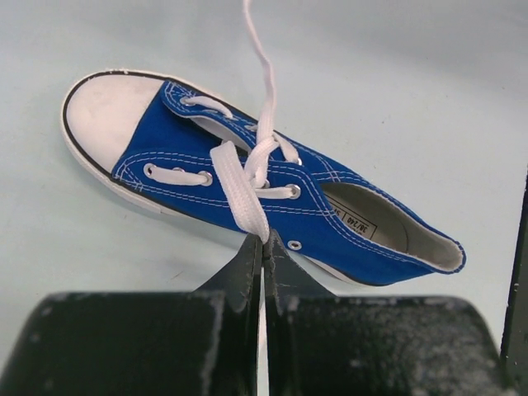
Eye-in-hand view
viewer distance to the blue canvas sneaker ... 19 cm
